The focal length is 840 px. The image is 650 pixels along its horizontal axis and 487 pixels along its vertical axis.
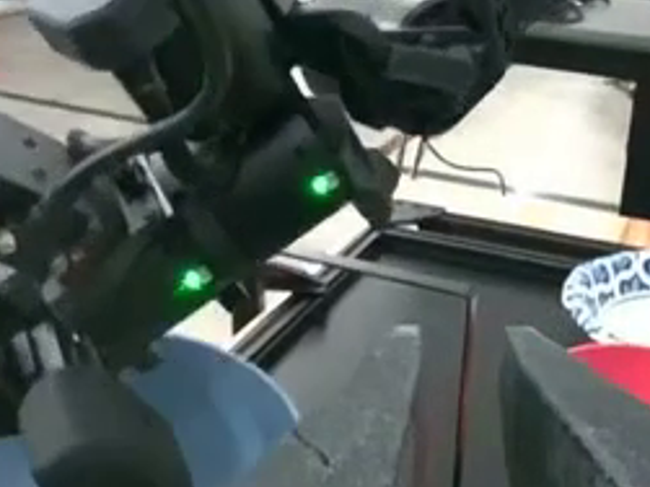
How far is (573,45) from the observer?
109.6 cm

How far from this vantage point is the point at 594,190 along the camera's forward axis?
319.1cm

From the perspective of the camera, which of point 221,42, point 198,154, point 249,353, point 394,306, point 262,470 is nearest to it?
point 262,470

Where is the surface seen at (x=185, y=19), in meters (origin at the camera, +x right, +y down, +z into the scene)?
(-0.042, -0.068, 0.257)

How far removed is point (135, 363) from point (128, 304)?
27 mm

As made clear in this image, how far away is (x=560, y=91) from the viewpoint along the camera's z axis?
4338 millimetres

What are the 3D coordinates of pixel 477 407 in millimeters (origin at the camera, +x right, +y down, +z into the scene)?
(111, 118, 602)

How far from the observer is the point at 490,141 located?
3.68m

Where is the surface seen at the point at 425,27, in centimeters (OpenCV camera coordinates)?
(3.8, -8.1, 31.2)

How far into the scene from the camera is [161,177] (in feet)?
1.00

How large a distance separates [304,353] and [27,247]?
16.45 inches

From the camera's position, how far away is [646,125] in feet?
3.58

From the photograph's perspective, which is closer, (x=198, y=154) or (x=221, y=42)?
(x=221, y=42)

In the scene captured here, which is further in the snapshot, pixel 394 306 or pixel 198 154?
pixel 394 306

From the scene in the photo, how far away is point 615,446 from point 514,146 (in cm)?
368.5

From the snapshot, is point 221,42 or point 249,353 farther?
point 249,353

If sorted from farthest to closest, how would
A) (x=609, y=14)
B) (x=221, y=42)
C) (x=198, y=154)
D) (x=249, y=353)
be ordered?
(x=609, y=14) → (x=249, y=353) → (x=198, y=154) → (x=221, y=42)

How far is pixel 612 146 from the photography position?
3624 millimetres

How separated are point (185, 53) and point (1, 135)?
2.68 inches

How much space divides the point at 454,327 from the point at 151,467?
461 millimetres

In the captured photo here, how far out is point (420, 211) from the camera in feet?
2.86

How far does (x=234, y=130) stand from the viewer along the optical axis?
0.963 feet

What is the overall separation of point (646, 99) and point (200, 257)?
92.7cm
